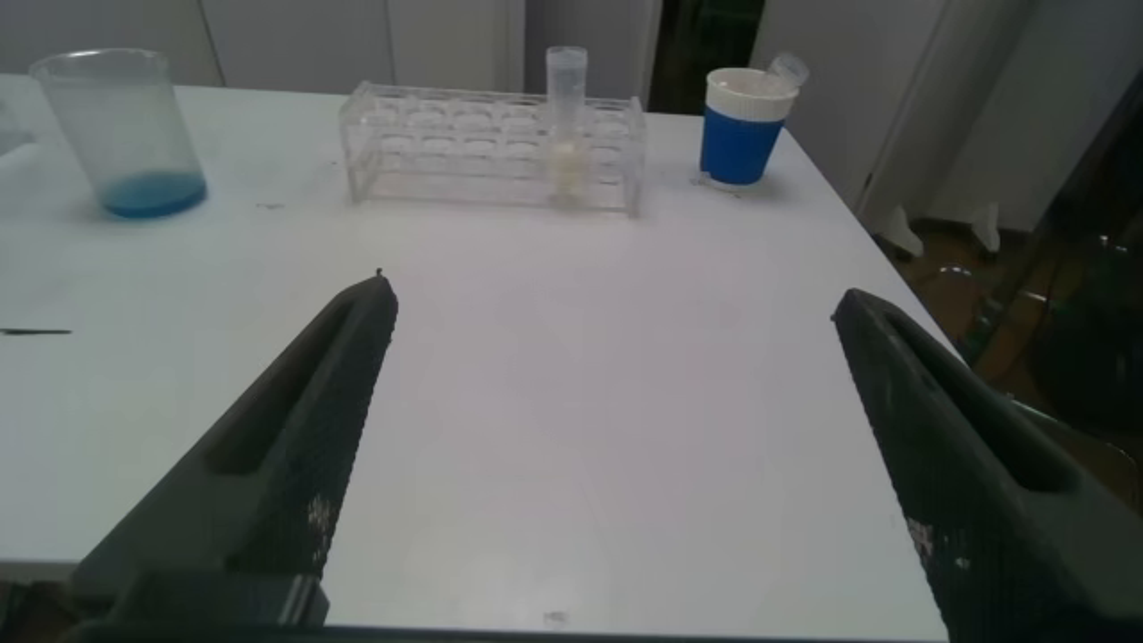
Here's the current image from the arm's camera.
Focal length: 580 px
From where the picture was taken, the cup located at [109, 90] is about 0.381 metres away.
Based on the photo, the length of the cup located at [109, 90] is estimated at 0.120 metres.
